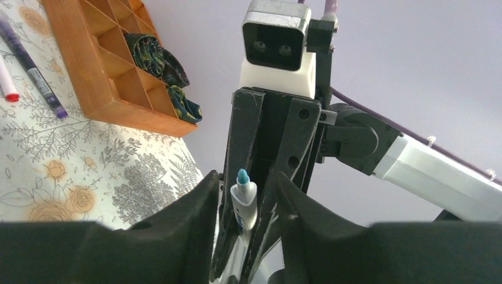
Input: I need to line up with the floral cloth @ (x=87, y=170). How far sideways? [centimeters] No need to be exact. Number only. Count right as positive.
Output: -19
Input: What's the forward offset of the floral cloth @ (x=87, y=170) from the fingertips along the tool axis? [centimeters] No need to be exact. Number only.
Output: 8
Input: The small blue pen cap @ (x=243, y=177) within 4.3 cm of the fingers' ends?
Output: Yep.
